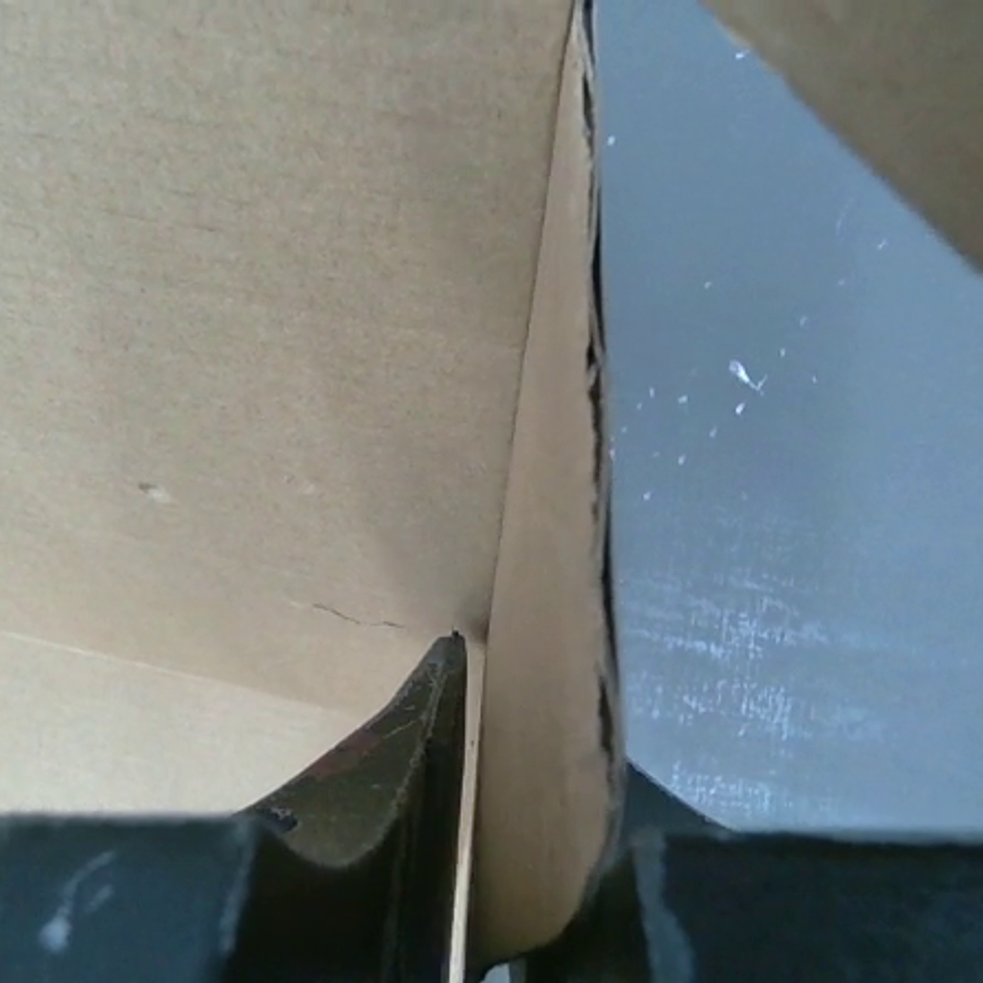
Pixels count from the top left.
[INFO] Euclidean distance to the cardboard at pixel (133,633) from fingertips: 16.4 centimeters
